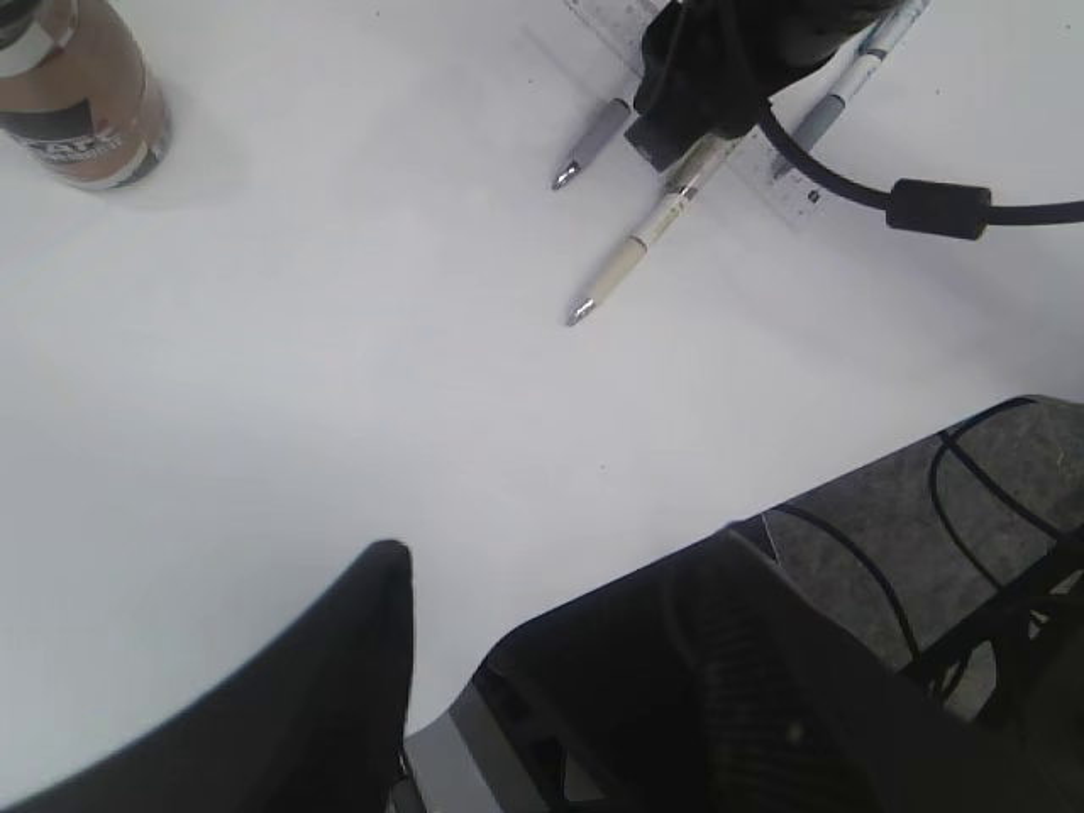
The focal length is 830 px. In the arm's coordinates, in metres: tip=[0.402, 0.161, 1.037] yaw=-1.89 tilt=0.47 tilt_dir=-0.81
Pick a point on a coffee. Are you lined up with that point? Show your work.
Coffee: at (85, 109)
Spot straight below the gripper: (413, 469)
Error right in the picture ≈ -0.120 m
Error up in the picture ≈ 0.130 m
Picture right, in the arm's axes = (cos(yaw), sin(yaw)) = (cos(-1.89), sin(-1.89)) = (-0.314, -0.949)
Picture up, in the arm's axes = (-sin(yaw), cos(yaw)) = (0.949, -0.314)
Move = error right × picture right + error up × picture up = -0.120 × (-0.314, -0.949) + 0.130 × (0.949, -0.314) = (0.161, 0.073) m
New position = tip + move = (0.402, 0.161) + (0.161, 0.073) = (0.563, 0.234) m
Length of the move = √(0.161² + 0.073²) = 0.177 m
Lined up (within 0.02 m)? 0.177 ≥ 0.02, so no
